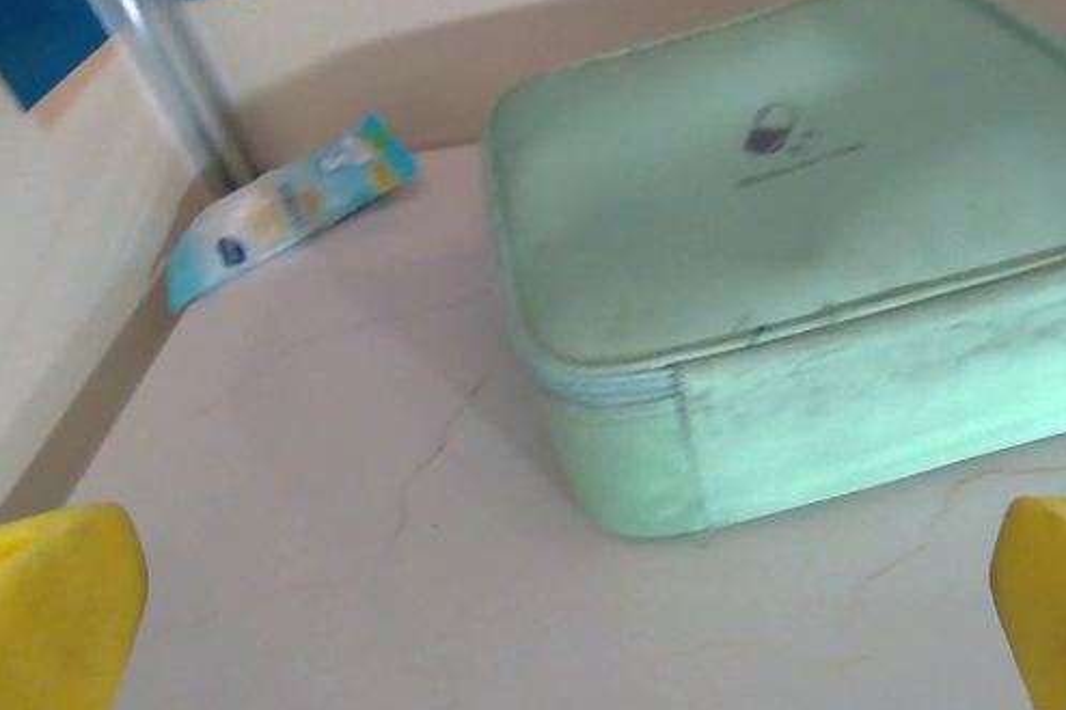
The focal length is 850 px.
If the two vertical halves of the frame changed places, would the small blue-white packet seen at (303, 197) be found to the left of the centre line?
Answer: no
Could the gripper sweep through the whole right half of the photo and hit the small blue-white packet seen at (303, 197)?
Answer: no
